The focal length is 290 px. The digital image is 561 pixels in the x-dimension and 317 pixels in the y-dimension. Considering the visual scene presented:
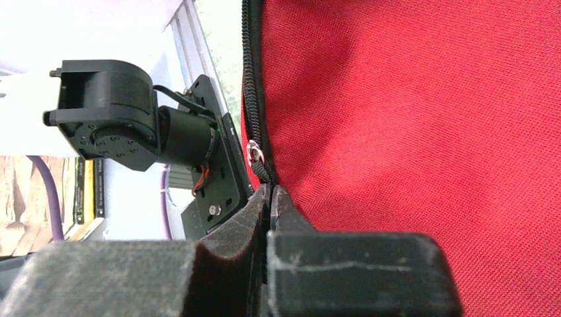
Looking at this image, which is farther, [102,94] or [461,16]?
[102,94]

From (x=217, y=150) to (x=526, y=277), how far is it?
0.903ft

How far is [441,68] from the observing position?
0.593 feet

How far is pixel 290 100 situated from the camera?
7.91 inches

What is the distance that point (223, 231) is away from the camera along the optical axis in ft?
0.289

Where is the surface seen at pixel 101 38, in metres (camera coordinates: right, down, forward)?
(-0.317, -0.204, 0.489)

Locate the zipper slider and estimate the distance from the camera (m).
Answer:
(255,156), 0.167 m

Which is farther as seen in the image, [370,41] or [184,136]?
[184,136]

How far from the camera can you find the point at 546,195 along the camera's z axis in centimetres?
14.2

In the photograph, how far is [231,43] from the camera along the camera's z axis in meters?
0.370

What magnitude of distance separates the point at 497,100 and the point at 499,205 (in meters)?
0.060

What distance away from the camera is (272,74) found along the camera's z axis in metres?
0.197

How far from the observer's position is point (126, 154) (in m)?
0.255

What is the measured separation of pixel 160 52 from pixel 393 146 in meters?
0.475

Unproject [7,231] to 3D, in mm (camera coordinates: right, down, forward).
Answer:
(-477, 128, 488)

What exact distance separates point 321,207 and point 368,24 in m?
0.131

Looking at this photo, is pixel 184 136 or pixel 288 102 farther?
pixel 184 136

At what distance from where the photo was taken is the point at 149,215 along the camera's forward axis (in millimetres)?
422
